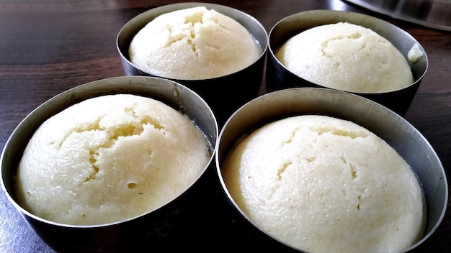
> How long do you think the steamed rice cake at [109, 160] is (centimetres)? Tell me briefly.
Physically, the steamed rice cake at [109, 160] is about 7.3 cm in length.
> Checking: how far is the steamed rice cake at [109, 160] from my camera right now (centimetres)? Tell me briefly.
From the lens, the steamed rice cake at [109, 160] is about 19.0 cm away.
